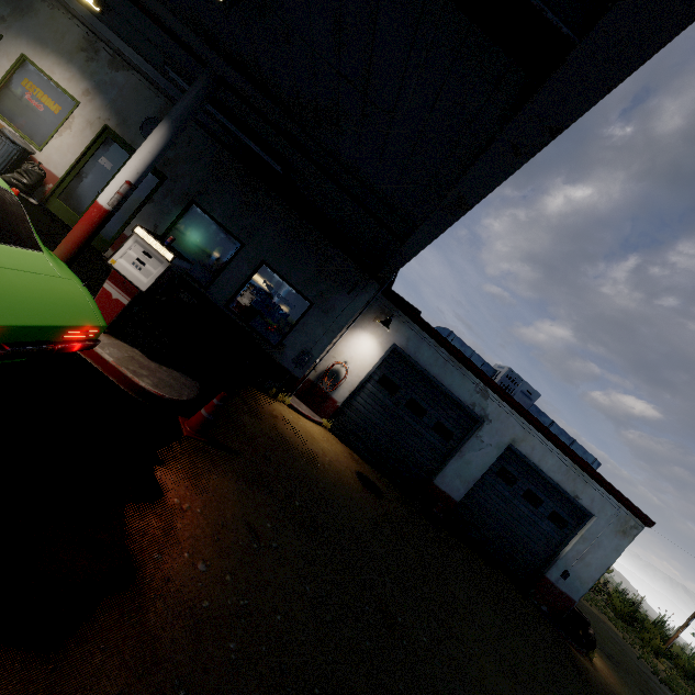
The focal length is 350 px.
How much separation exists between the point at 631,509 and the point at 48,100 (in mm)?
19514

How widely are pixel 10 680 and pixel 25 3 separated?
43.9ft

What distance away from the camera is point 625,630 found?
25.4m

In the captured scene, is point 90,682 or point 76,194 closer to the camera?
point 90,682

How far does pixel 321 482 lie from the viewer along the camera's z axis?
672 cm

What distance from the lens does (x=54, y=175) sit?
867 cm

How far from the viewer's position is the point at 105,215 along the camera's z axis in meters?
5.14

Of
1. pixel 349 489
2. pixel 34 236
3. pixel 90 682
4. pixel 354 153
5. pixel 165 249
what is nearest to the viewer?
pixel 90 682

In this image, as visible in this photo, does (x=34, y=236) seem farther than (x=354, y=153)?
No

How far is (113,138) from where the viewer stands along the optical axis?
874 centimetres

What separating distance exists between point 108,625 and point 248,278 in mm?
7630

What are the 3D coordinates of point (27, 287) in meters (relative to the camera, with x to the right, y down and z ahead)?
(-2.71, -0.51, 2.97)

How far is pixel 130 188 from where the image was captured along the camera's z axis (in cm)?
514

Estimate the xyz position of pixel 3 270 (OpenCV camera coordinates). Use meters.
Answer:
(-2.79, -0.62, 2.85)

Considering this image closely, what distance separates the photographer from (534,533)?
10.9 meters

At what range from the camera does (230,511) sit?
4.11 meters

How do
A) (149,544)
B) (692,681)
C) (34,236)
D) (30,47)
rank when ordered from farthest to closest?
(692,681), (30,47), (34,236), (149,544)

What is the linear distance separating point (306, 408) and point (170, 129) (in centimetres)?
705

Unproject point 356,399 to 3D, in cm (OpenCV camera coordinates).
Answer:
(26, 153, 1040)

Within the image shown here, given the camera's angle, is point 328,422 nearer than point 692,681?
Yes

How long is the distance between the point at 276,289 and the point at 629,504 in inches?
482

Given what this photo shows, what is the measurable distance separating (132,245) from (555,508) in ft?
42.1

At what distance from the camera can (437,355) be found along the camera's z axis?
1024cm
